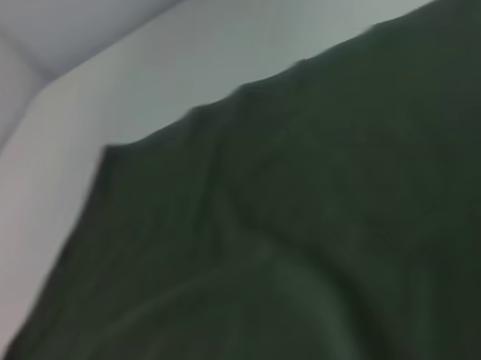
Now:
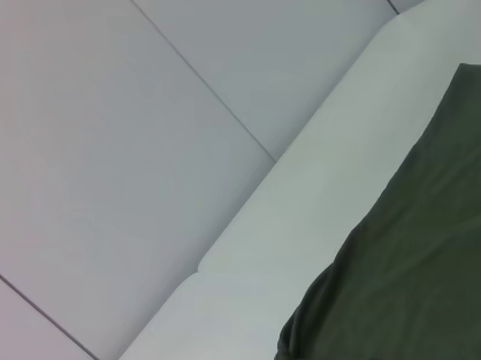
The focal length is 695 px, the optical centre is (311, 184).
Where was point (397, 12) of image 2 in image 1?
[51, 76]
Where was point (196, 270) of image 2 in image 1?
out of view
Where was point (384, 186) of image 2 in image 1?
[41, 286]
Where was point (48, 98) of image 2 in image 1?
out of view
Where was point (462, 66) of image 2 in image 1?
[107, 147]
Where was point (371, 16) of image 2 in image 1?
[21, 85]
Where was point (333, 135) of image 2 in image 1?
out of view
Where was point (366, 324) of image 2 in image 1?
out of view
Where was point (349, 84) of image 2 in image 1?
[4, 163]
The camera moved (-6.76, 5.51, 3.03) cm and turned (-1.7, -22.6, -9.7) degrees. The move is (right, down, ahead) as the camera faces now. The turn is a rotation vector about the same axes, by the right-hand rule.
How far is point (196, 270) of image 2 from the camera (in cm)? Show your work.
In image 1: out of view, so can't triangulate
Estimated depth: about 97.8 cm
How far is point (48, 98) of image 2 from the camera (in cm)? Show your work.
In image 1: out of view, so can't triangulate
Estimated depth: about 88.8 cm
